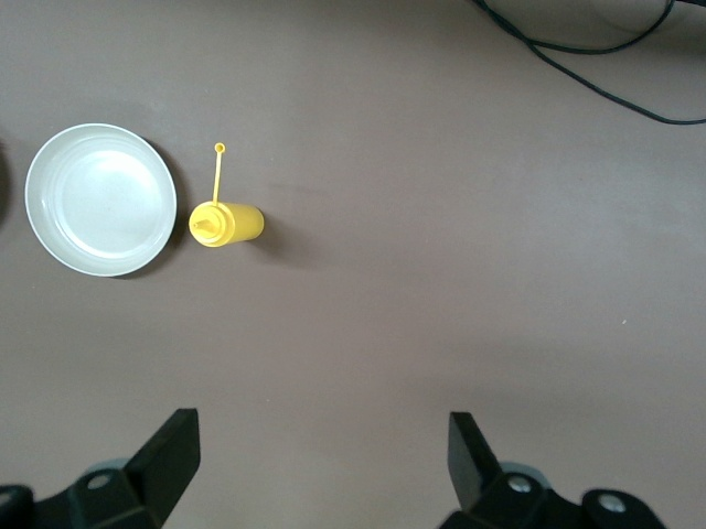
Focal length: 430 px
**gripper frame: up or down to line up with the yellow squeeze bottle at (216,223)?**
up

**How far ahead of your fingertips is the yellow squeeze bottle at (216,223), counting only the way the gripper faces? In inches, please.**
10.9 in

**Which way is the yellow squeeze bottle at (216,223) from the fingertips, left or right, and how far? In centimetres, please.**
left 12.7 cm

